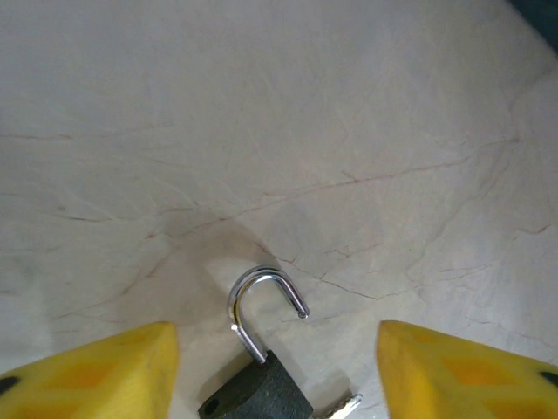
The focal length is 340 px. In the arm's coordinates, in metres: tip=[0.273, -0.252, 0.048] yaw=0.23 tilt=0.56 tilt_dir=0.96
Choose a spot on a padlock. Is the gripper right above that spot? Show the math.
Padlock: at (260, 386)
Spot straight below the gripper: (240, 305)
Offset right in the image ≈ 0.003 m
Offset up in the image ≈ -0.024 m
Image right, in the arm's axes = (cos(yaw), sin(yaw)) = (cos(0.23), sin(0.23)) = (0.974, 0.228)
Image up, in the arm's axes = (-sin(yaw), cos(yaw)) = (-0.228, 0.974)
Move = offset right × image right + offset up × image up = 0.003 × (0.974, 0.228) + (-0.024) × (-0.228, 0.974) = (0.008, -0.023) m
Target = tip + move = (0.273, -0.252) + (0.008, -0.023) = (0.281, -0.275) m
Length of the move = √(0.008² + (-0.023)²) = 0.024 m
Lined up (within 0.02 m)? 0.024 ≥ 0.02, so no
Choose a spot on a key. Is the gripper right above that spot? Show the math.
Key: at (346, 406)
Spot straight below the gripper: (240, 305)
Offset right in the image ≈ 0.045 m
Offset up in the image ≈ -0.051 m
Image right, in the arm's axes = (cos(yaw), sin(yaw)) = (cos(0.23), sin(0.23)) = (0.974, 0.228)
Image up, in the arm's axes = (-sin(yaw), cos(yaw)) = (-0.228, 0.974)
Move = offset right × image right + offset up × image up = 0.045 × (0.974, 0.228) + (-0.051) × (-0.228, 0.974) = (0.055, -0.039) m
Target = tip + move = (0.273, -0.252) + (0.055, -0.039) = (0.328, -0.291) m
Length of the move = √(0.055² + (-0.039)²) = 0.067 m
Lined up (within 0.02 m)? 0.067 ≥ 0.02, so no
